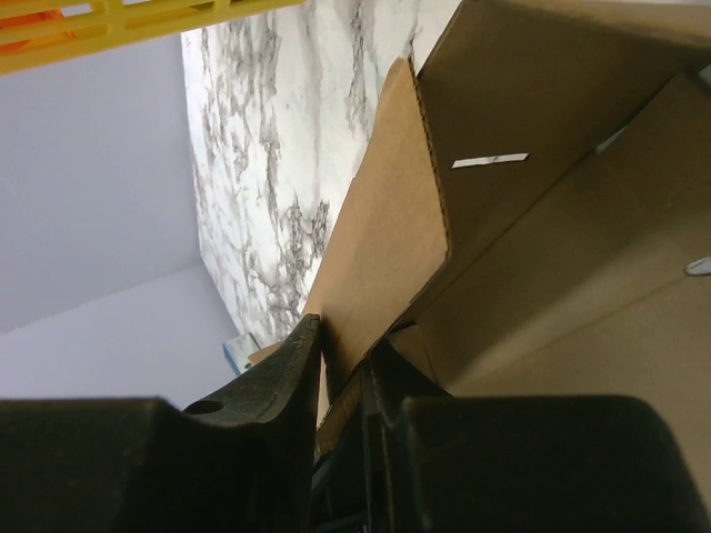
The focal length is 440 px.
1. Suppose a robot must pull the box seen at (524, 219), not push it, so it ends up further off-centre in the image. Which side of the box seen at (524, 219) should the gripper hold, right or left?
Right.
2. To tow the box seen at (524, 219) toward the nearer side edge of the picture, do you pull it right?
Yes.
